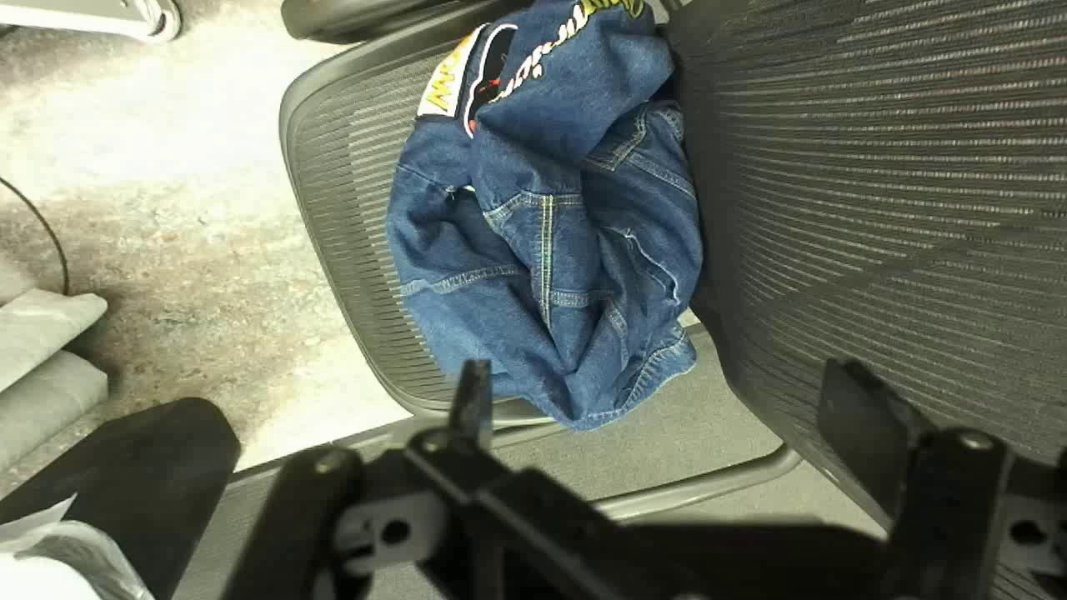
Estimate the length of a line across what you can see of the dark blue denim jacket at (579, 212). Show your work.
Actual size ≈ 33.1 cm
Opposite edges: (390, 244), (692, 193)
Size in the image = √((692 - 390)² + (244 - 193)²) = 306 px
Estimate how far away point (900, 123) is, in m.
0.368
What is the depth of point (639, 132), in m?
0.646
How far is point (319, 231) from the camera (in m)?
0.789
